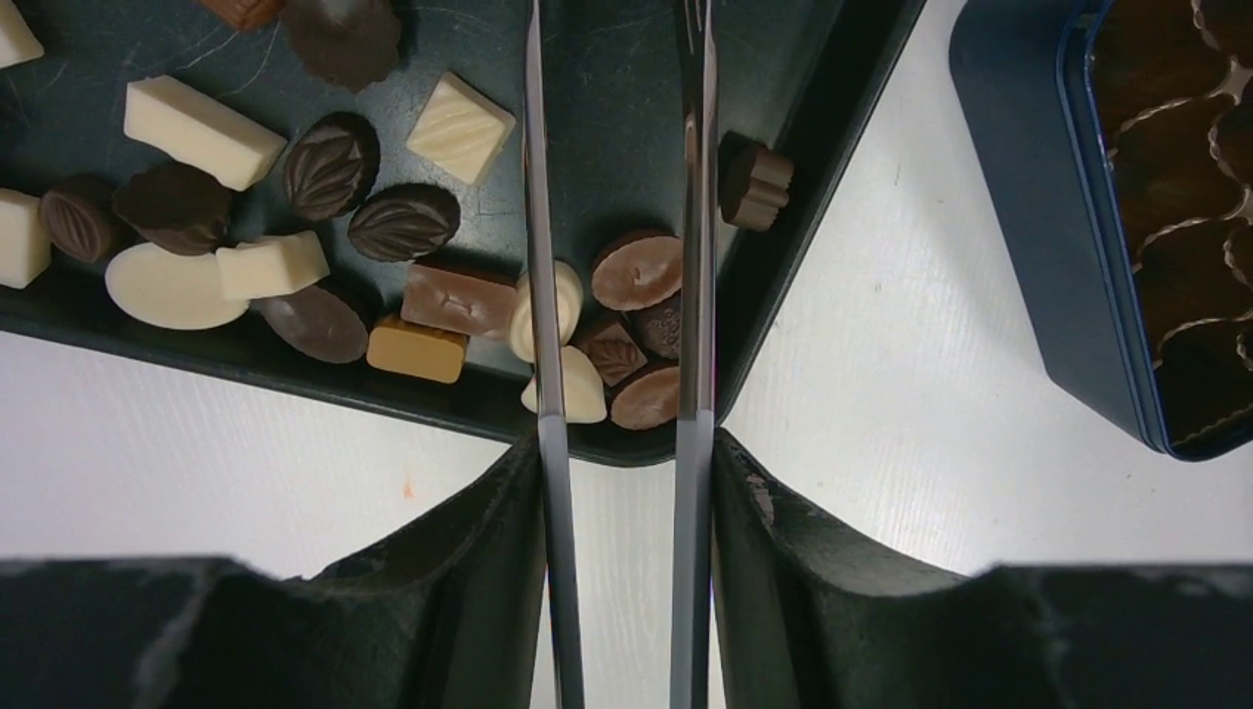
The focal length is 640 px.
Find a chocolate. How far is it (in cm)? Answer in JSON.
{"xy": [333, 158], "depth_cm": 19.2}
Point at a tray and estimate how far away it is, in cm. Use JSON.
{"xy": [811, 50], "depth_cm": 20.9}
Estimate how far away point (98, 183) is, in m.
0.198
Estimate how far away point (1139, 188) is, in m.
0.214
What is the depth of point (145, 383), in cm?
23.2
